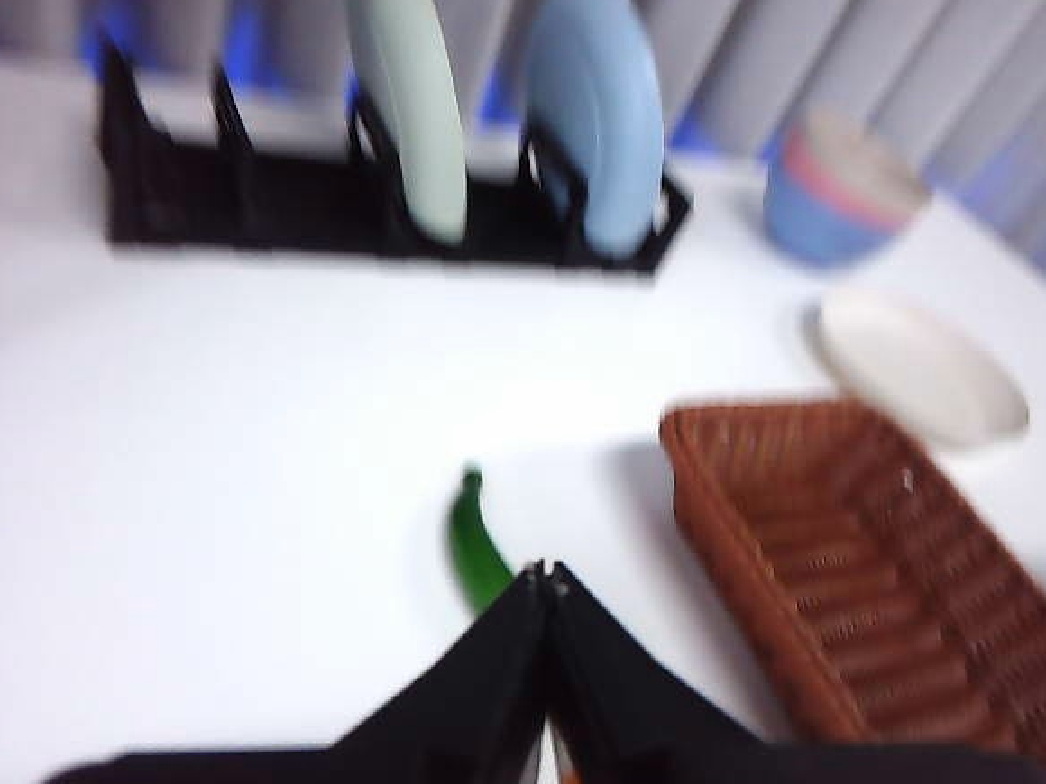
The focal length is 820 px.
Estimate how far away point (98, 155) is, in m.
0.534
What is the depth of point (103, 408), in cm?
40.2
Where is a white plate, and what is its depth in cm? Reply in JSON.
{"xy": [920, 361], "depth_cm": 75.2}
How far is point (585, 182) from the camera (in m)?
0.599
